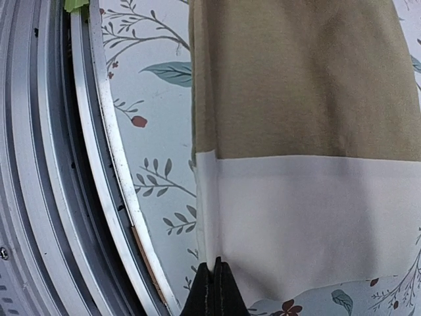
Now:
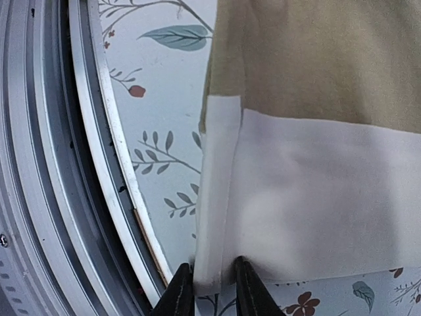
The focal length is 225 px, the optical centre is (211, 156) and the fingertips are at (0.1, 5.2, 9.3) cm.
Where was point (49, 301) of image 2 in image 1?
[48, 314]
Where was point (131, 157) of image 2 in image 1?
[133, 181]
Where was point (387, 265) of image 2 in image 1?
[365, 275]
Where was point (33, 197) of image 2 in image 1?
[36, 213]
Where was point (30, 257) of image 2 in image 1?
[30, 269]
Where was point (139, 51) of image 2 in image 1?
[141, 84]
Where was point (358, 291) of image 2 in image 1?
[337, 298]
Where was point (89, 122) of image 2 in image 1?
[91, 144]
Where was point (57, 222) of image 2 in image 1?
[59, 236]
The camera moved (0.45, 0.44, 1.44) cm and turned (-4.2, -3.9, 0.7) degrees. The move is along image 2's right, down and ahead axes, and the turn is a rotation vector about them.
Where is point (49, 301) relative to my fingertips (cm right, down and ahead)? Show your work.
In image 1: (48, 314)
Lens distortion: significant, but it mostly cancels in the depth
Without the rotation = (48, 314) rotated by (4.2, 3.9, -0.7) degrees = (79, 286)
Disparity in x = 79 - 49 = 30 px
Pixels from centre = 79 - 211 = -132 px
Depth = (focal length * move right - pixels from centre * move ahead) / disparity = (225 * 0.45 - (-132) * 1.44) / 30 = (101.25 - (-190.08)) / 30 = 291.33 / 30 = 9.7 cm
Right of the camera ≈ -10.4 cm
Down from the camera ≈ 9.3 cm
From the fingertips = (right, down, depth) - fingertips = (-10.4, 9.3, 9.7) - (0.1, 5.2, 9.3) = (-10.5, 4.1, 0.4) cm
Between the fingers? no
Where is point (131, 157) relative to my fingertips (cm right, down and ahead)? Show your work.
In image 1: (133, 181)
Lens distortion: small
Without the rotation = (133, 181) rotated by (4.2, 3.9, -0.7) degrees = (150, 165)
Disparity in x = 150 - 131 = 19 px
Pixels from centre = 150 - 211 = -61 px
Depth = (focal length * move right - pixels from centre * move ahead) / disparity = (225 * 0.45 - (-61) * 1.44) / 19 = (101.25 - (-87.84)) / 19 = 189.09 / 19 = 10.0 cm
Right of the camera ≈ -3.7 cm
Down from the camera ≈ 0.0 cm
From the fingertips = (right, down, depth) - fingertips = (-3.7, 0.0, 10.0) - (0.1, 5.2, 9.3) = (-3.8, -5.2, 0.7) cm
Between the fingers? no
